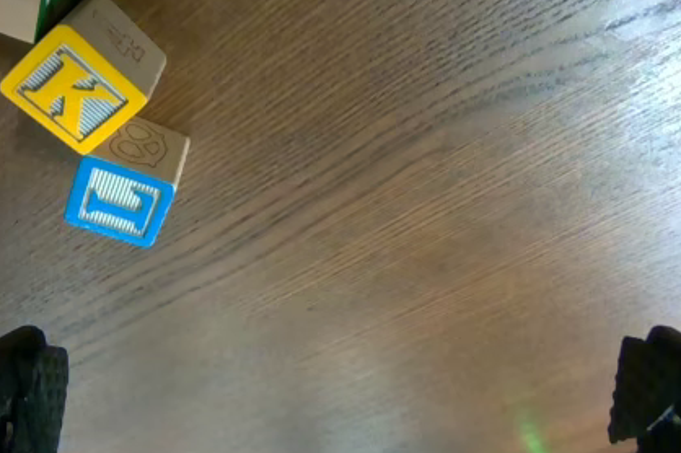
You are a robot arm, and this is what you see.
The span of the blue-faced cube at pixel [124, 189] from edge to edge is 29mm.
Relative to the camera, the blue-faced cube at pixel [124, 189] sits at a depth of 167mm.
